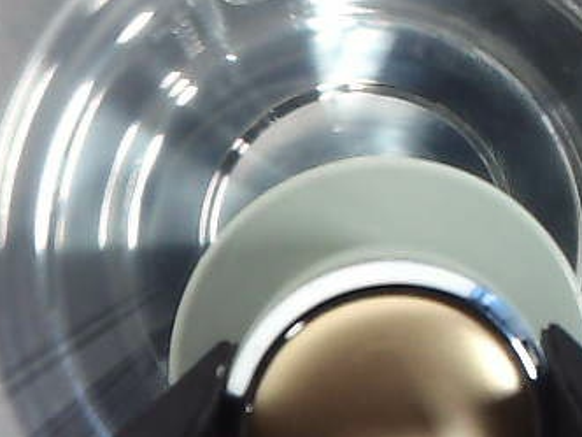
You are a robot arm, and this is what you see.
In this image, which is closer: the spot at [198, 346] or the spot at [67, 308]?
=> spot at [198, 346]
In terms of depth, which comes first from the camera: the spot at [165, 137] or the spot at [561, 267]?
=> spot at [561, 267]
Tell me the distance between the camera and the spot at [302, 227]. Report lengths in inches.
=> 4.8
